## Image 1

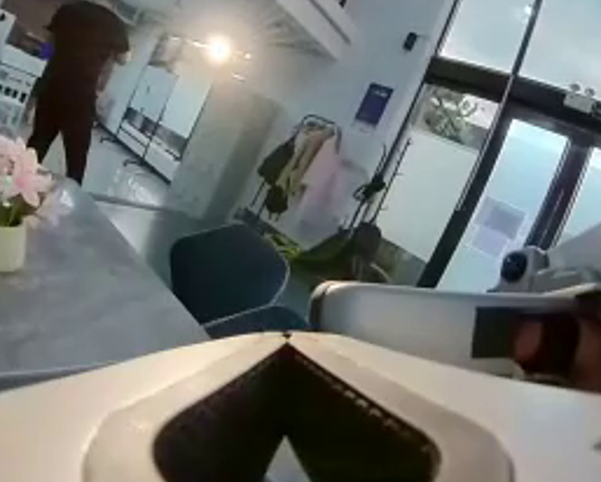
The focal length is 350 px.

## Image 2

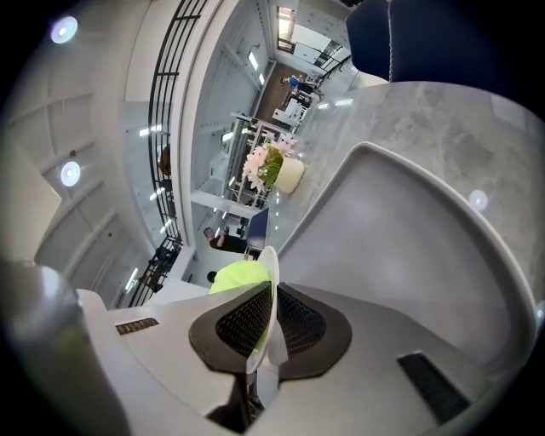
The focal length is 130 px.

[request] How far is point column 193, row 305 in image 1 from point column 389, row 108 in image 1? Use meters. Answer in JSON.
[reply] {"estimate_m": 3.23}
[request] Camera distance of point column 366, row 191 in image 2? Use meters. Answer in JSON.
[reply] {"estimate_m": 0.16}
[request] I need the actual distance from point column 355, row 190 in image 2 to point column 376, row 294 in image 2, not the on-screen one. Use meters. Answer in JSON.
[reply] {"estimate_m": 0.15}
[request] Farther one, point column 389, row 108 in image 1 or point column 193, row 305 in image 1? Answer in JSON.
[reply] {"estimate": "point column 389, row 108 in image 1"}
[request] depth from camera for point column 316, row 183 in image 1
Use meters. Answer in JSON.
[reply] {"estimate_m": 3.47}
